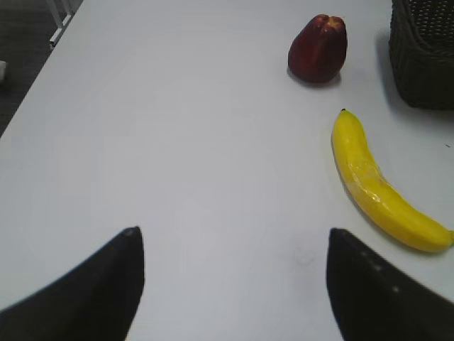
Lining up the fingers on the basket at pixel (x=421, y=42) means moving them 20.8 cm right and 5.9 cm up.
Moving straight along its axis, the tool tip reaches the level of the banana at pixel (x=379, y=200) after 22.7 cm.
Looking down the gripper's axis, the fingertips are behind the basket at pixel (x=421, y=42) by 30.8 cm.
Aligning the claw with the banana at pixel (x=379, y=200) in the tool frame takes 15.2 cm right and 9.4 cm down.
